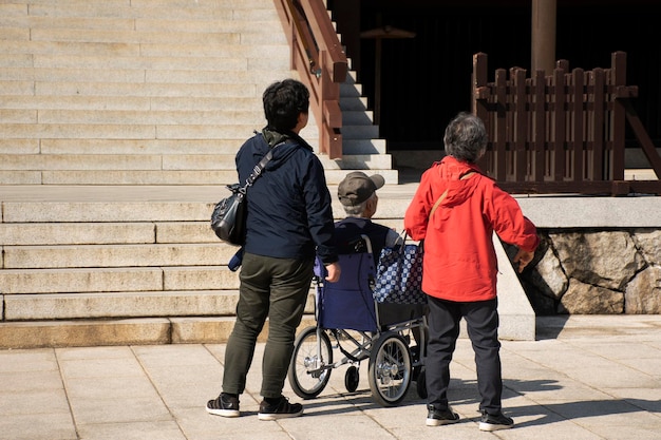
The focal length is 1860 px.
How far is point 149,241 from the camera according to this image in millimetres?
14072

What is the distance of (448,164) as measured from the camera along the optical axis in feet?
29.8

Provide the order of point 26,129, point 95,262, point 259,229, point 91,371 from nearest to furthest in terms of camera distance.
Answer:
point 259,229
point 91,371
point 95,262
point 26,129

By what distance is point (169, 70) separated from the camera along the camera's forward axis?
21.4 m

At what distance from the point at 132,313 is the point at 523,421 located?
14.0 feet

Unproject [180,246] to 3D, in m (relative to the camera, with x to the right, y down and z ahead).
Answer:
(-1.12, 0.20, 13.92)

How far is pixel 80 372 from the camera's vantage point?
11.0 m

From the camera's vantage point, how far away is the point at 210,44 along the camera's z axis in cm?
2243

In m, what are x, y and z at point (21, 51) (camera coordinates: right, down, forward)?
(-3.54, -1.94, 21.37)

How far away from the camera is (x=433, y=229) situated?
905cm

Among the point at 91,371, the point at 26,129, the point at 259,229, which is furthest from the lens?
the point at 26,129

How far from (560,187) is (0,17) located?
9084mm

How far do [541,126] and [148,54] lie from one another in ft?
25.0

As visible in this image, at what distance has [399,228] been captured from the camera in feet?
48.1

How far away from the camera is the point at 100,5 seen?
898 inches

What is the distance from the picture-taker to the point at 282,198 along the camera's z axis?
356 inches

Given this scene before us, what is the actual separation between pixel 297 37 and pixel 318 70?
1132mm

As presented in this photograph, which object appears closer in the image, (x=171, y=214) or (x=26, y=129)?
(x=171, y=214)

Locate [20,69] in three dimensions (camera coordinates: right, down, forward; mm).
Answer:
(-3461, -1687, 20820)

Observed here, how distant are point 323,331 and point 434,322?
117 centimetres

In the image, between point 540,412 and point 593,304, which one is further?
point 593,304

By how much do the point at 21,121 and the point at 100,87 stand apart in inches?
55.7

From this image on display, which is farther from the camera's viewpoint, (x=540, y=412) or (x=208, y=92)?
(x=208, y=92)
